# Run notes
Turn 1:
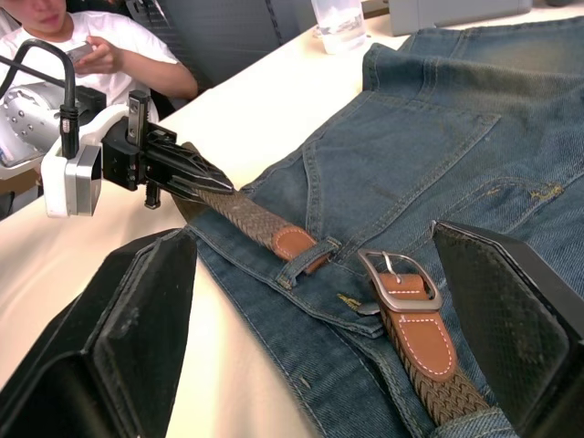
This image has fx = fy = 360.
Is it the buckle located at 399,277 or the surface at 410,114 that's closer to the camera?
The buckle located at 399,277.

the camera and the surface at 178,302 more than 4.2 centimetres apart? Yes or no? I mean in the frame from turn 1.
Yes.

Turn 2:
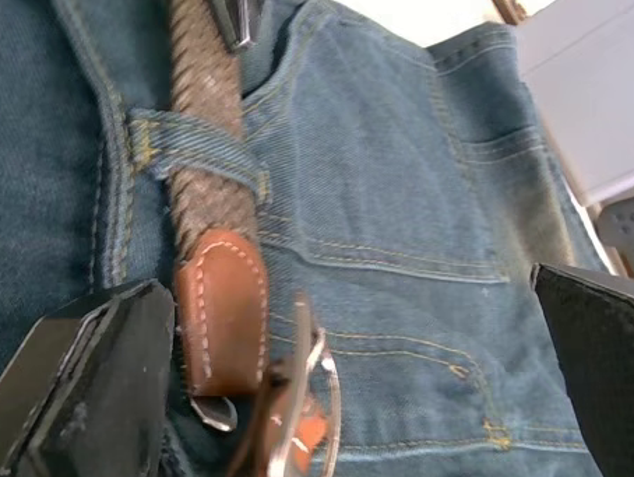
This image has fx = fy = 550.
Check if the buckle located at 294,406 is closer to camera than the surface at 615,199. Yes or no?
Yes.

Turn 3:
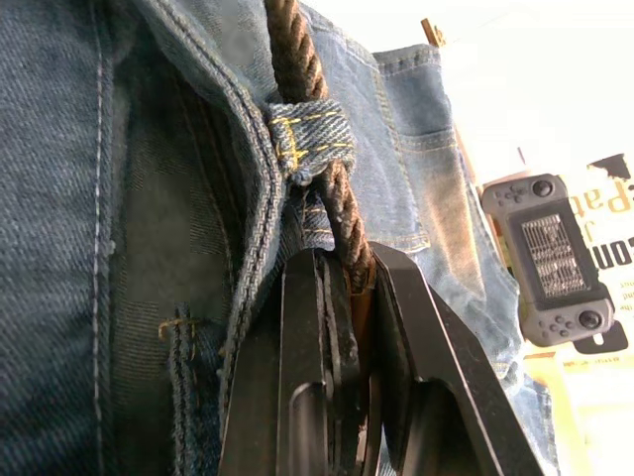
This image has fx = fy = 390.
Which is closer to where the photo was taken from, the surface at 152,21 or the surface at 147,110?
The surface at 152,21.

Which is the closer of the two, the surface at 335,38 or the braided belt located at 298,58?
The braided belt located at 298,58.

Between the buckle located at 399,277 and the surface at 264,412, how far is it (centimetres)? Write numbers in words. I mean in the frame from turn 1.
Ten centimetres.

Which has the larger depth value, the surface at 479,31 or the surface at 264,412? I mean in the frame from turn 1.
The surface at 479,31.

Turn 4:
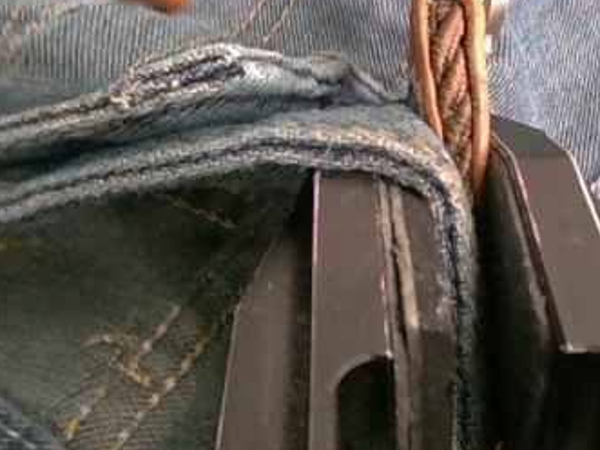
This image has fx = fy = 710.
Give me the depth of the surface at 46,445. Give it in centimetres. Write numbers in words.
Nine centimetres.

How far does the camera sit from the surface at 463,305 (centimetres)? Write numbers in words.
Seven centimetres.

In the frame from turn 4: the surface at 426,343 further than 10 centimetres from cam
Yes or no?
No.

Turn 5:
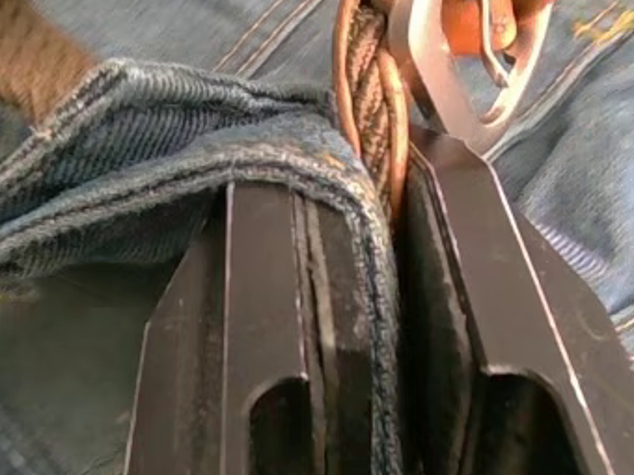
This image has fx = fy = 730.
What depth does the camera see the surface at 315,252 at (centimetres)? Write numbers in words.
Seven centimetres.

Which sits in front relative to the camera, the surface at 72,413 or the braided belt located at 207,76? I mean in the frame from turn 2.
The surface at 72,413.

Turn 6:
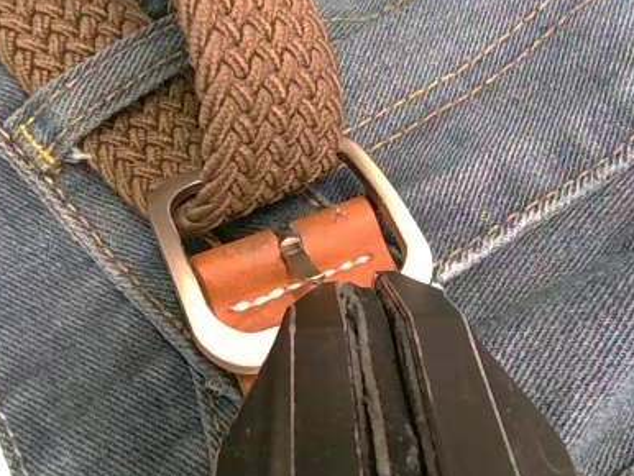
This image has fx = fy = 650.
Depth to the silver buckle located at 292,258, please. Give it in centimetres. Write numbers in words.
Eleven centimetres.

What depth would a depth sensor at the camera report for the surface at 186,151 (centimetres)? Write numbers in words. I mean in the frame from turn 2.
Thirteen centimetres.

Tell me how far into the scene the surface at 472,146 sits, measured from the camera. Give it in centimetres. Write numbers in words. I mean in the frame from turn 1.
Twenty-nine centimetres.

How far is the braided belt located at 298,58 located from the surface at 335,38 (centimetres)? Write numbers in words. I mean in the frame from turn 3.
Twenty centimetres.

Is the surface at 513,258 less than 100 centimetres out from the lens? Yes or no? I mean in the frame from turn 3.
Yes.

